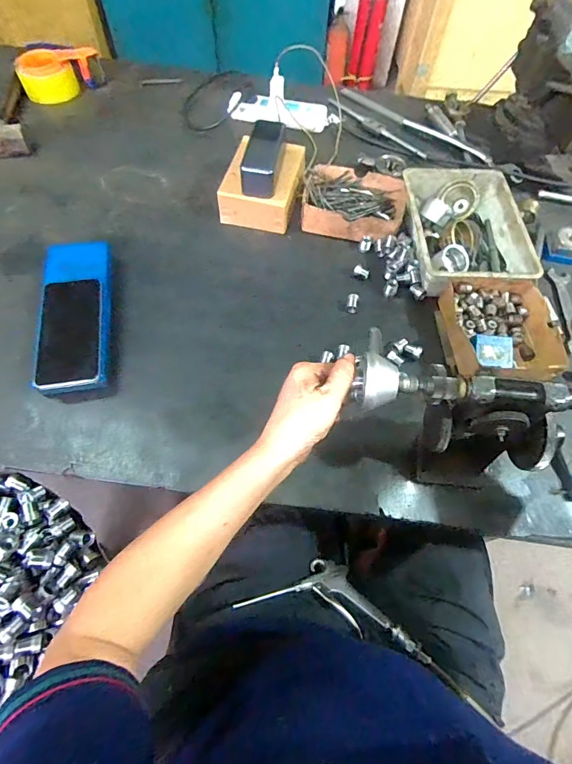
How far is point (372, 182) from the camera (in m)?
0.664
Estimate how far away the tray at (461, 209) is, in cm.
65.0
